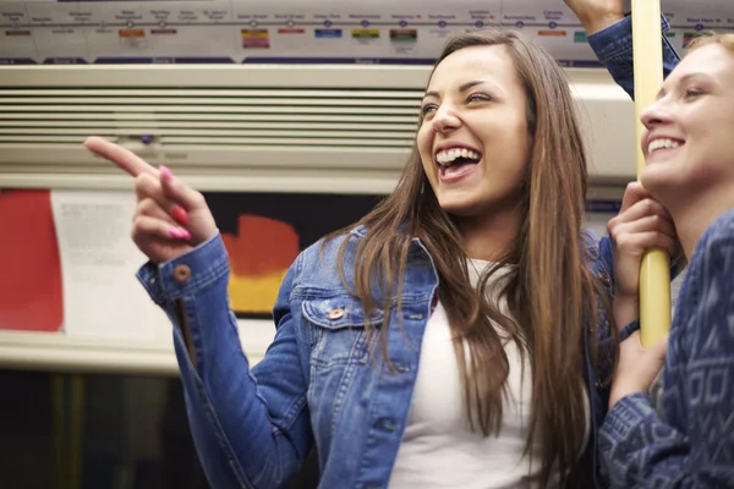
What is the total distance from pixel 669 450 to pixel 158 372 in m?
1.44

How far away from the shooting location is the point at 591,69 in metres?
1.93

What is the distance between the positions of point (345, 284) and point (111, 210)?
1.10 meters

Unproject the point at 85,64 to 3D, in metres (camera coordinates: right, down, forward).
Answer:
(-0.72, -0.46, 2.01)

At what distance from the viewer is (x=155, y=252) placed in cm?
99

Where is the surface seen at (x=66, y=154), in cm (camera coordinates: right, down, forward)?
(-79, -24, 209)

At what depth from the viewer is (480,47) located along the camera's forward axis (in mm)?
1375

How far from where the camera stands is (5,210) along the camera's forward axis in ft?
7.16

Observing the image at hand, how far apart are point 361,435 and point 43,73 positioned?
138 centimetres

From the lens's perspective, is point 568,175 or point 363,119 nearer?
point 568,175

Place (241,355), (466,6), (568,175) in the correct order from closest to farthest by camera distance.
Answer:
(241,355)
(568,175)
(466,6)

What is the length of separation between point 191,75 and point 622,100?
1.05m

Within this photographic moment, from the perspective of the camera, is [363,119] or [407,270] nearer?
[407,270]

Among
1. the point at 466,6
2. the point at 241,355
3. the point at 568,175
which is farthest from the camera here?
the point at 466,6

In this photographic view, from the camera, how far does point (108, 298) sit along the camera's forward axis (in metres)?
2.15

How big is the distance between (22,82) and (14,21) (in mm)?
154

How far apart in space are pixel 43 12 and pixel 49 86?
19cm

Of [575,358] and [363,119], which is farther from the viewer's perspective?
[363,119]

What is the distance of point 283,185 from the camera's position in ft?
6.77

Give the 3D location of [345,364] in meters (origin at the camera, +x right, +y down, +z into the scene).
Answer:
(-0.03, 0.18, 1.19)

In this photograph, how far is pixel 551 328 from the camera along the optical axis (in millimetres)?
1186

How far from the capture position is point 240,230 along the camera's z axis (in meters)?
2.13

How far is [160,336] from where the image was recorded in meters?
2.12
